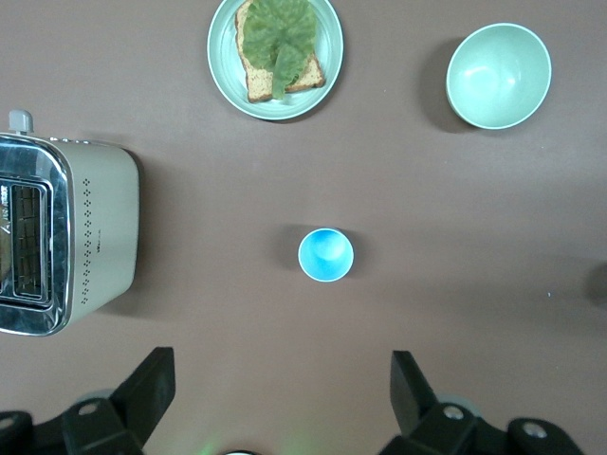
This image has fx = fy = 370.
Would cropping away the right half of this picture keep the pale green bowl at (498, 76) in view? no
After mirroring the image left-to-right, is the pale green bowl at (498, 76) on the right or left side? left
